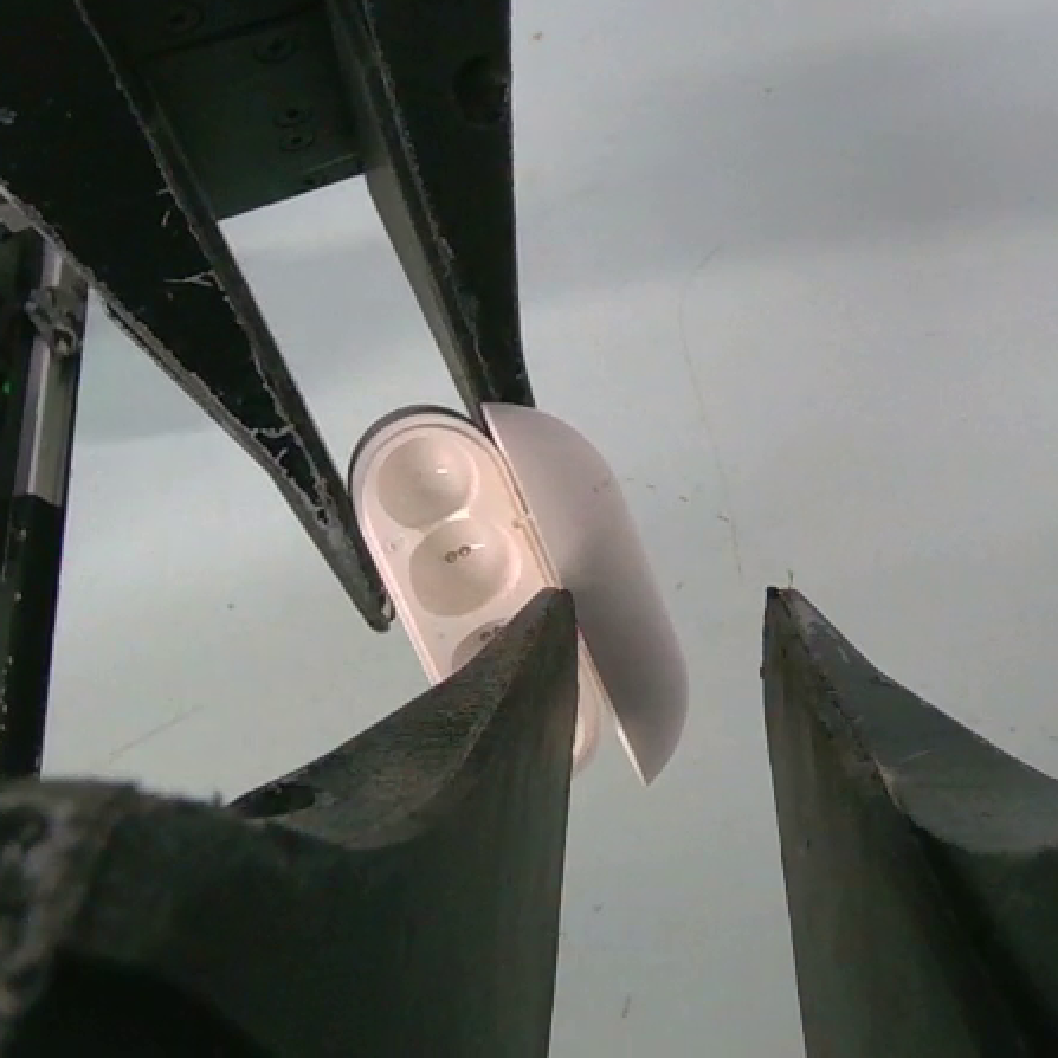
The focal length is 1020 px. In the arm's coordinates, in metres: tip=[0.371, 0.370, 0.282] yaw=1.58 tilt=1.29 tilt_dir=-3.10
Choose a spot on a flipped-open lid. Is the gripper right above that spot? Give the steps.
Flipped-open lid: at (597, 564)
Going straight down, the gripper lands at: (670, 611)
Offset right in the image ≈ -0.009 m
Offset up in the image ≈ 0.005 m
Image right, in the arm's axes = (cos(yaw), sin(yaw)) = (cos(1.58), sin(1.58)) = (-0.009, 1.000)
Image up, in the arm's axes = (-sin(yaw), cos(yaw)) = (-1.000, -0.009)
Move = offset right × image right + offset up × image up = -0.009 × (-0.009, 1.000) + 0.005 × (-1.000, -0.009) = (-0.005, -0.009) m
Target = tip + move = (0.371, 0.370) + (-0.005, -0.009) = (0.366, 0.361) m
Distance to move = √((-0.005)² + (-0.009)²) = 0.010 m
Lined up (within 0.02 m)? 0.010 < 0.02, so yes
